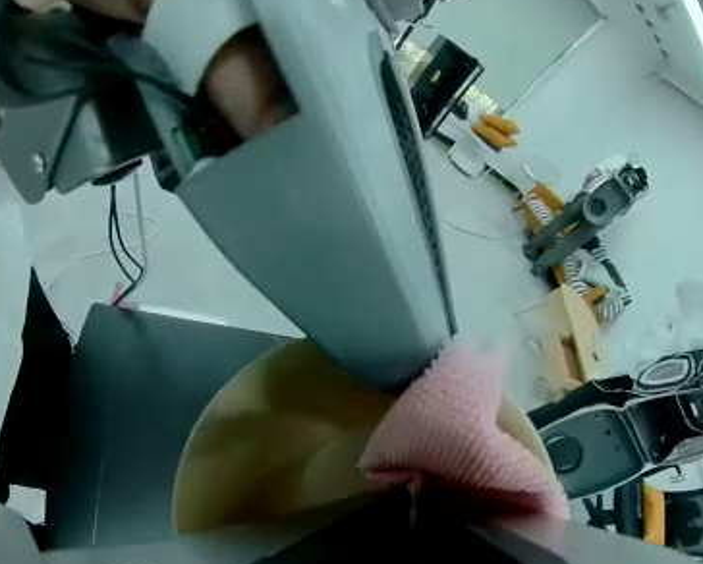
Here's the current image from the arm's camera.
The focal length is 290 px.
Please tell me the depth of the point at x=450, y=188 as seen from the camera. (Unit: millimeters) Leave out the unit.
2746
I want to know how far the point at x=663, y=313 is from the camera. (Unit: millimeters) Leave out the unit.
1743
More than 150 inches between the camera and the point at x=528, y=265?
no
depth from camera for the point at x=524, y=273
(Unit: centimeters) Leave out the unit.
242.7
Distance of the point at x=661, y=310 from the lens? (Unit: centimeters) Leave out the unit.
178.0
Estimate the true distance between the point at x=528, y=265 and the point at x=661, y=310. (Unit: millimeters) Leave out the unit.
1413
